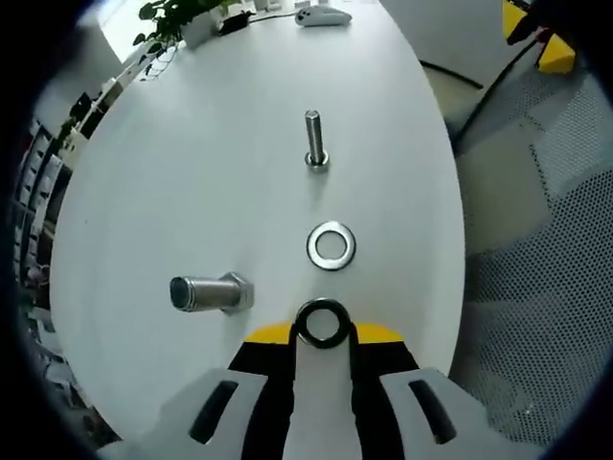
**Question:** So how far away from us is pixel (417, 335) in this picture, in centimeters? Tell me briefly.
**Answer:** Depth: 13.1 centimetres.

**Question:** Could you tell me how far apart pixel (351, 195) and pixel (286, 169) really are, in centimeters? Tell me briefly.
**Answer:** roughly 6.3 centimetres

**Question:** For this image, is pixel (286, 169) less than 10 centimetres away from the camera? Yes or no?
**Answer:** No

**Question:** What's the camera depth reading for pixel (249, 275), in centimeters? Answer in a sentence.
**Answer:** I'd estimate 15.2 centimetres.

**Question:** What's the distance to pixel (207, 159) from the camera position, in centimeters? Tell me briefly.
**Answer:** Around 18.6 centimetres.

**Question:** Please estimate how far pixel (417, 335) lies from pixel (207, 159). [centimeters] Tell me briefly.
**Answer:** Estimated: 26.1 centimetres.

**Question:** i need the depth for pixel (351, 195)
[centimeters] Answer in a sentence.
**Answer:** The depth is 16.3 centimetres.

